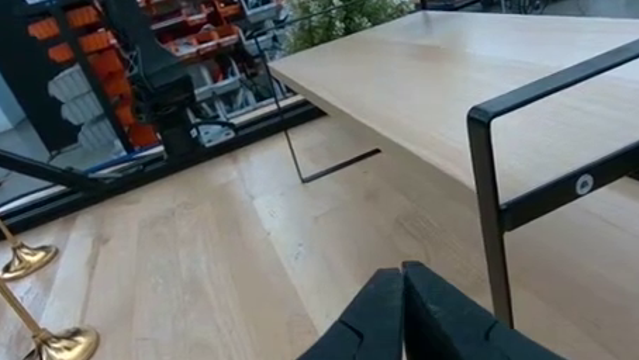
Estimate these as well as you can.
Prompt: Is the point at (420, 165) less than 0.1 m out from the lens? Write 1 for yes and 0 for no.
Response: 0

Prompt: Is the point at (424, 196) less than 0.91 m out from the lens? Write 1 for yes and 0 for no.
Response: 1

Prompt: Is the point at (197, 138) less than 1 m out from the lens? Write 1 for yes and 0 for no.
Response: 1

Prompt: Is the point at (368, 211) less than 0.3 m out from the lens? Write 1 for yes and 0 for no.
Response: 0

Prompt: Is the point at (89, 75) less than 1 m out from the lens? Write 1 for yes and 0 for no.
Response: 0

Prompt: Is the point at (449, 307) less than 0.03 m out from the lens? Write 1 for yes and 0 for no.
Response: 0

